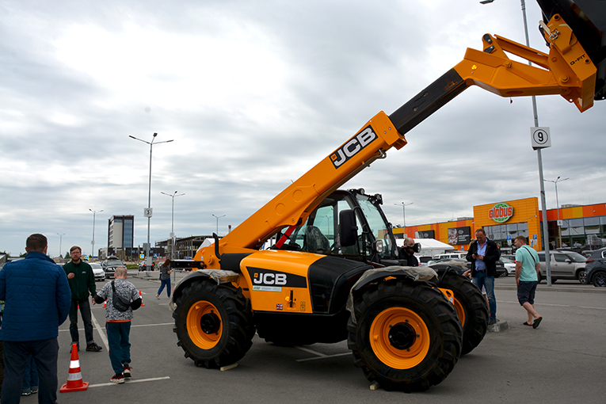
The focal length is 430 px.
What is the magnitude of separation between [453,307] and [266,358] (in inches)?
130

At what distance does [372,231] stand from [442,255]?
31.7 meters

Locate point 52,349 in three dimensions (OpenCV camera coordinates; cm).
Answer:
(-253, 149, 435)

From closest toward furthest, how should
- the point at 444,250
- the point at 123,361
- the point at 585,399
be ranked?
1. the point at 585,399
2. the point at 123,361
3. the point at 444,250

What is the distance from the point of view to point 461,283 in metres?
6.53

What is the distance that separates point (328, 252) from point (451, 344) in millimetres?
2366

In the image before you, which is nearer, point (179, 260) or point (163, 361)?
point (163, 361)

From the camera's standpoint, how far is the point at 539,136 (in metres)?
16.3

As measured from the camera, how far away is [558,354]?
6.60 m

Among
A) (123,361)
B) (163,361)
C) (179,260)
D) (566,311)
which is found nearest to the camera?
(123,361)

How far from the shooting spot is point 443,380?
4941mm

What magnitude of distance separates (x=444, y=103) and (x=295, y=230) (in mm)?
2903

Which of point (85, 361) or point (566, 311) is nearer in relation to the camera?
point (85, 361)

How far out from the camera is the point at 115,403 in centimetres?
470

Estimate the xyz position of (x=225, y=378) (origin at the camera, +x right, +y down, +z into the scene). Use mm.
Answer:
(-1014, 2302, 5621)

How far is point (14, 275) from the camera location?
4301mm

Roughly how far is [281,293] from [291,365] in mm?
1412

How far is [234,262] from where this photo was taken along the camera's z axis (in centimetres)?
677

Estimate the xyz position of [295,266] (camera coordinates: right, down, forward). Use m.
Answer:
(-0.10, 0.84, 5.61)

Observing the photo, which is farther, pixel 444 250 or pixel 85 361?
pixel 444 250

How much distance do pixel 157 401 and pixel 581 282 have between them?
21.2 m

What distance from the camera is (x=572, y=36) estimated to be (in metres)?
5.03

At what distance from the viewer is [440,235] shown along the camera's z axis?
6881 cm
